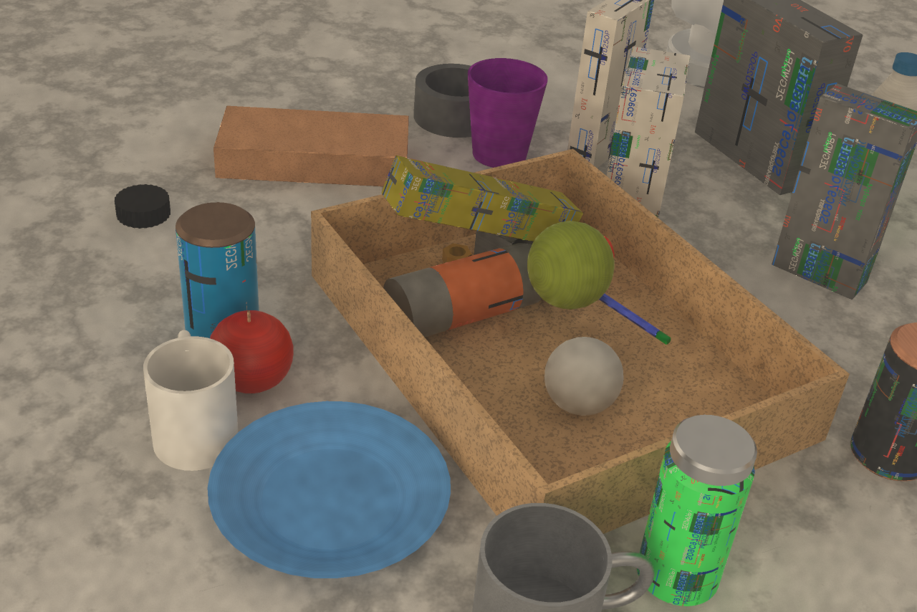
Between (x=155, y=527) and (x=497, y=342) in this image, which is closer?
(x=155, y=527)

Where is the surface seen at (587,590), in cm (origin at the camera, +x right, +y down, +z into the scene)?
(9.2, 20.1, 80.7)

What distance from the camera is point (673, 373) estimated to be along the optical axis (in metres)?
1.03

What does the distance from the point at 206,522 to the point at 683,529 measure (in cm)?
35.3

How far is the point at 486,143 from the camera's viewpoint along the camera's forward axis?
50.60 inches

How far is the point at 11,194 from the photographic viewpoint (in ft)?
3.91

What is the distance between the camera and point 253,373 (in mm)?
935

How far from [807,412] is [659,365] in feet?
0.49

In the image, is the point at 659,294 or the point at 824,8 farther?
the point at 824,8

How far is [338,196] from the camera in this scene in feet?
4.04

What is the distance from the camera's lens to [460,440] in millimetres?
906

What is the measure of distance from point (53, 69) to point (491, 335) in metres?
0.72

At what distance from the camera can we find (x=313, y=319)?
3.478 feet

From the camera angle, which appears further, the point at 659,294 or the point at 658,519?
the point at 659,294

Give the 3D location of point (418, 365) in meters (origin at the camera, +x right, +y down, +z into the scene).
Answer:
(-0.033, 0.049, 0.941)

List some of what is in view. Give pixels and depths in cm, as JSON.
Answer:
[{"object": "cap", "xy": [142, 206], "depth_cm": 115.6}]

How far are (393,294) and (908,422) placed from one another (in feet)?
1.46

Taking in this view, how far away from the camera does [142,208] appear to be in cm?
115.3
